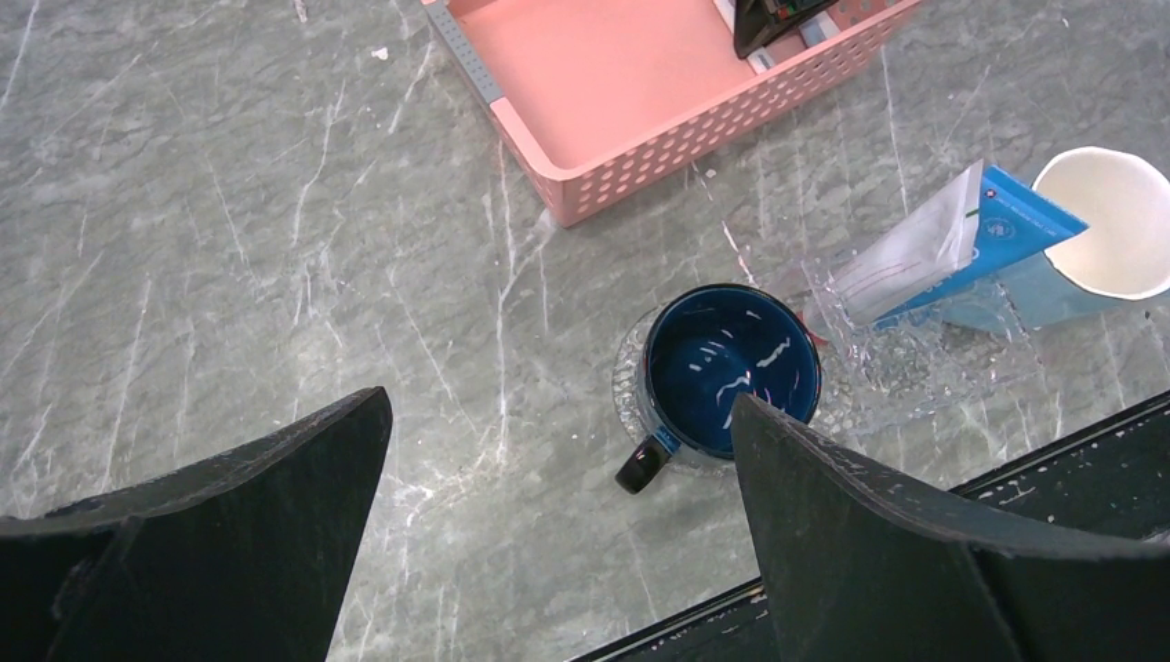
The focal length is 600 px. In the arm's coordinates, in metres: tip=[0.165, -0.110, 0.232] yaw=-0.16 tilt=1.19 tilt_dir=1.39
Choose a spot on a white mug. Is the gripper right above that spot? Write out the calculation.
White mug: at (1121, 221)
Spot straight below the gripper: (548, 472)
Error right in the picture ~ 0.307 m
Error up in the picture ~ 0.132 m
Picture right, in the arm's axes = (cos(yaw), sin(yaw)) = (cos(-0.16), sin(-0.16)) = (0.987, -0.159)
Picture up, in the arm's axes = (-sin(yaw), cos(yaw)) = (0.159, 0.987)
Move = error right * picture right + error up * picture up = 0.307 * (0.987, -0.159) + 0.132 * (0.159, 0.987) = (0.324, 0.081) m
Goal = tip + move = (0.165, -0.110) + (0.324, 0.081) = (0.489, -0.029) m
Distance to move = sqrt(0.324**2 + 0.081**2) = 0.334 m
Lined up (within 0.02 m)? 0.334 >= 0.02, so no
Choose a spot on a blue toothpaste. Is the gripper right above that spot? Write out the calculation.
Blue toothpaste: at (1028, 228)
Spot straight below the gripper: (548, 472)
Error right in the picture ~ 0.205 m
Error up in the picture ~ 0.097 m
Picture right, in the arm's axes = (cos(yaw), sin(yaw)) = (cos(-0.16), sin(-0.16)) = (0.987, -0.159)
Picture up, in the arm's axes = (-sin(yaw), cos(yaw)) = (0.159, 0.987)
Move = error right * picture right + error up * picture up = 0.205 * (0.987, -0.159) + 0.097 * (0.159, 0.987) = (0.218, 0.063) m
Goal = tip + move = (0.165, -0.110) + (0.218, 0.063) = (0.383, -0.047) m
Distance to move = sqrt(0.218**2 + 0.063**2) = 0.227 m
Lined up (within 0.02 m)? 0.227 >= 0.02, so no
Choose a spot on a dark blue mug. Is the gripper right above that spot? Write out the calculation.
Dark blue mug: at (731, 362)
Spot straight below the gripper: (548, 472)
Error right in the picture ~ 0.112 m
Error up in the picture ~ 0.069 m
Picture right, in the arm's axes = (cos(yaw), sin(yaw)) = (cos(-0.16), sin(-0.16)) = (0.987, -0.159)
Picture up, in the arm's axes = (-sin(yaw), cos(yaw)) = (0.159, 0.987)
Move = error right * picture right + error up * picture up = 0.112 * (0.987, -0.159) + 0.069 * (0.159, 0.987) = (0.122, 0.050) m
Goal = tip + move = (0.165, -0.110) + (0.122, 0.050) = (0.287, -0.060) m
Distance to move = sqrt(0.122**2 + 0.050**2) = 0.132 m
Lined up (within 0.02 m)? 0.132 >= 0.02, so no
